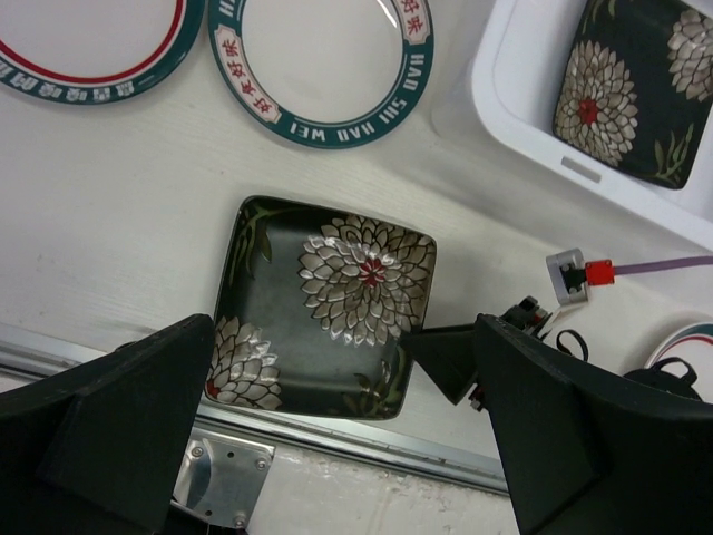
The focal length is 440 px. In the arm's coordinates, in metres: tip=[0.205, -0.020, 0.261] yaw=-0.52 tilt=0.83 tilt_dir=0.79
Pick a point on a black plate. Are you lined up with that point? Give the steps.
Black plate: at (323, 301)
Where the gripper would land if lowered straight down: (280, 267)
Gap right in the image ≈ 0.039 m
Gap up in the image ≈ -0.033 m
Image right, in the arm's axes = (cos(yaw), sin(yaw)) = (cos(-0.52), sin(-0.52)) = (0.868, -0.497)
Image up, in the arm's axes = (-sin(yaw), cos(yaw)) = (0.497, 0.868)
Move = gap right × image right + gap up × image up = 0.039 × (0.868, -0.497) + (-0.033) × (0.497, 0.868) = (0.017, -0.048) m
Goal = tip + move = (0.205, -0.020) + (0.017, -0.048) = (0.222, -0.068) m
Length of the move = √(0.017² + (-0.048)²) = 0.051 m
Lined up (within 0.02 m)? 0.051 ≥ 0.02, so no
